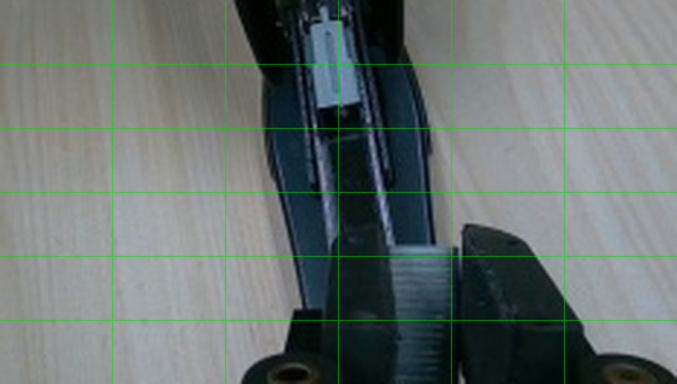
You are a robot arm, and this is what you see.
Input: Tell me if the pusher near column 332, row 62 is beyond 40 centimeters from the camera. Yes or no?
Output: no
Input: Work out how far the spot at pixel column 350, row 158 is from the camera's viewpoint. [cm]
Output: approximately 17.4 centimeters
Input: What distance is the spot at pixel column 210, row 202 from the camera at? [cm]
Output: approximately 21.6 centimeters
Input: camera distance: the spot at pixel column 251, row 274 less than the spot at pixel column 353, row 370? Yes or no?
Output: no
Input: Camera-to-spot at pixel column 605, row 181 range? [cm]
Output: approximately 20.3 centimeters
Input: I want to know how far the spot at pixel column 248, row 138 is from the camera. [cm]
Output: approximately 22.5 centimeters
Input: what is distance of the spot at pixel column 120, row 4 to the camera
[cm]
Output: approximately 25.9 centimeters
